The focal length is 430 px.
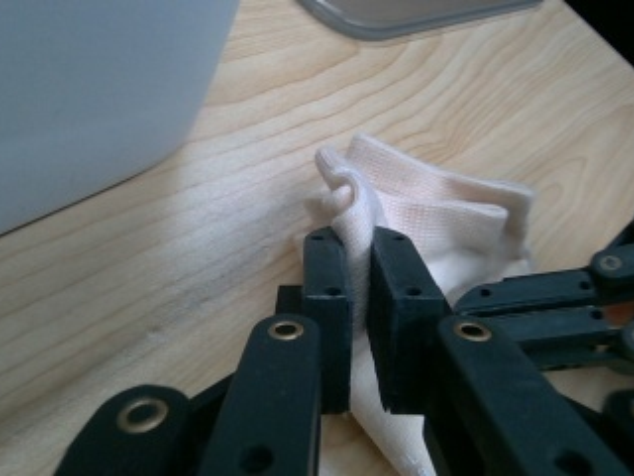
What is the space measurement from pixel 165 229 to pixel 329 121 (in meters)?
0.089

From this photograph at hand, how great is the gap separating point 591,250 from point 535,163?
0.181ft

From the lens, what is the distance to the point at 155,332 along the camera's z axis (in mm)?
111

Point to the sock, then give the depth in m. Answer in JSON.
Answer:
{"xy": [444, 213], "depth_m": 0.127}

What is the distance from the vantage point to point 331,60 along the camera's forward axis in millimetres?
206

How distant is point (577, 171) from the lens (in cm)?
25.9

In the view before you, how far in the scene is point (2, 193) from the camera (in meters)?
0.090

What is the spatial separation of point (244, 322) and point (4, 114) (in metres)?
0.076

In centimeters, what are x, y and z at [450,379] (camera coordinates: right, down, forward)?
(2.0, 2.1, 6.3)

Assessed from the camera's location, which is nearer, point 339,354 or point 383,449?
point 339,354

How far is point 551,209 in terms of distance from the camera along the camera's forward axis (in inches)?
8.88

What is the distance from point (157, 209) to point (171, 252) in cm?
1.5

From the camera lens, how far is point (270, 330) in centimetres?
7.0

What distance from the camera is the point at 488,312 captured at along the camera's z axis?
11.0cm

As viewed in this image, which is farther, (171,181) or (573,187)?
(573,187)

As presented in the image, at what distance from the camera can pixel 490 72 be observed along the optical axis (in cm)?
27.5

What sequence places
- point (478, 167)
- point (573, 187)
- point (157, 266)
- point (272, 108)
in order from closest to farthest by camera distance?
point (157, 266)
point (272, 108)
point (478, 167)
point (573, 187)

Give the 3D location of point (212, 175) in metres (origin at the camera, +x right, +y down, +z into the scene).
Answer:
(-0.035, -0.021, 0.143)
